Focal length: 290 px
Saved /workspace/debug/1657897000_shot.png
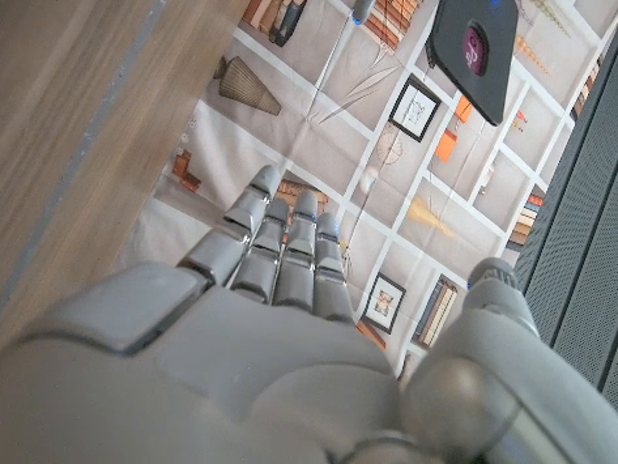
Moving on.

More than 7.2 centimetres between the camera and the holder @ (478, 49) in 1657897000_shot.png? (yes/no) yes
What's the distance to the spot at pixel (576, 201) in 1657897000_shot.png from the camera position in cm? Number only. 133.7
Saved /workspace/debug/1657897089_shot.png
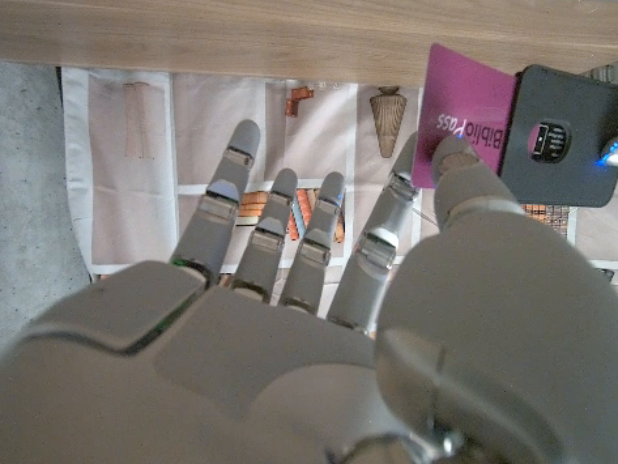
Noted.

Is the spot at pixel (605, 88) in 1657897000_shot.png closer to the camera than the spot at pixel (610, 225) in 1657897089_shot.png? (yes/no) no
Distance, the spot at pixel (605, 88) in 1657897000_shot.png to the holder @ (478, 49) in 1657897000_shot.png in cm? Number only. 195.4
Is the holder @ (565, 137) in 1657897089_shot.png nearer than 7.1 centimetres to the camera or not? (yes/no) no
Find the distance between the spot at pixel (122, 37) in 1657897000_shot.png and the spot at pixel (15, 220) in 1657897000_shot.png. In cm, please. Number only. 16.8
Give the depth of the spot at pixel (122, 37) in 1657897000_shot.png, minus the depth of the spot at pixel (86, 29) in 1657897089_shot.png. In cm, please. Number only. -17.7
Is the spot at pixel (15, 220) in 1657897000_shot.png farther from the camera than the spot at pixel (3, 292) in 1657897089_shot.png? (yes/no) no
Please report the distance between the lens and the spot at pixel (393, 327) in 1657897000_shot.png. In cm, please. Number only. 70.0
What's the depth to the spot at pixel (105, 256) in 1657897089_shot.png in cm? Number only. 58.1
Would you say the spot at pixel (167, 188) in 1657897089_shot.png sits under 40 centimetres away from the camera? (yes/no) no
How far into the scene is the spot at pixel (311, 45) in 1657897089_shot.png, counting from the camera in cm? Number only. 47.3
